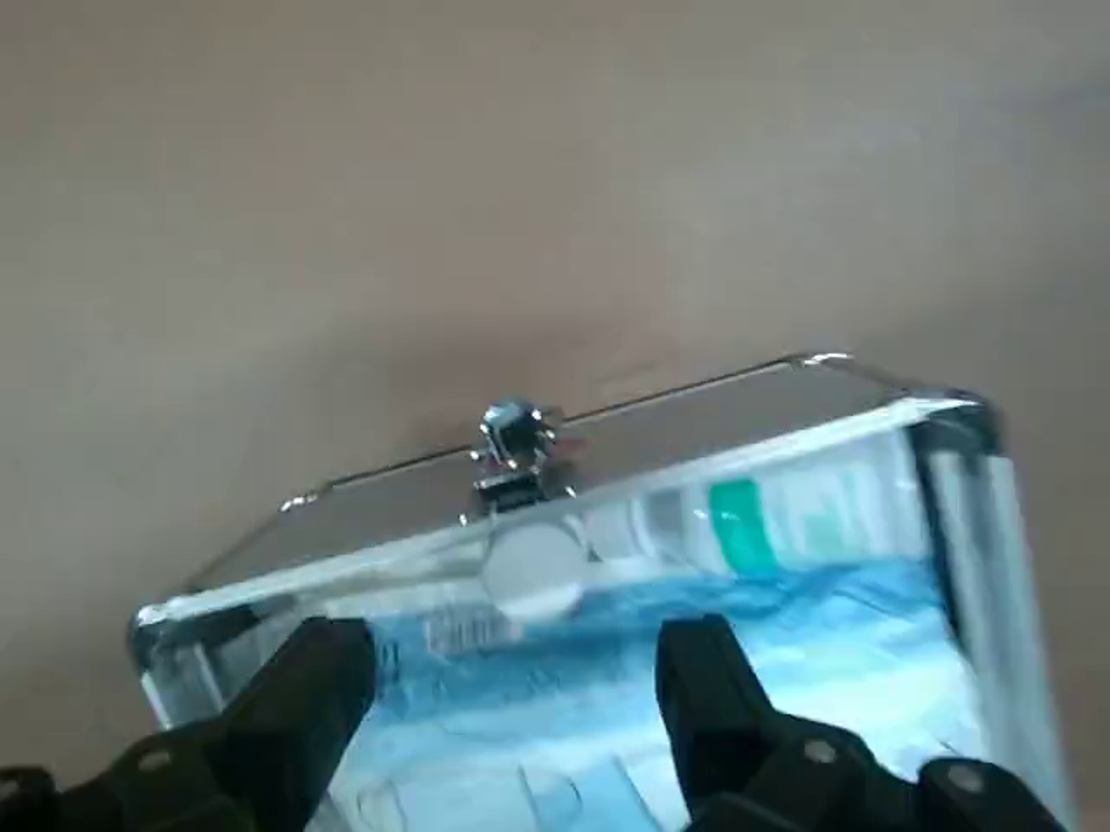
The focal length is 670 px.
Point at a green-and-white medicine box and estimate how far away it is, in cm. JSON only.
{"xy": [737, 520], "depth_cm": 19.1}
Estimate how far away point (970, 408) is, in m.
0.17
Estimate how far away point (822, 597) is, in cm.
19.9
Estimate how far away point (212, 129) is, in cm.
28.1
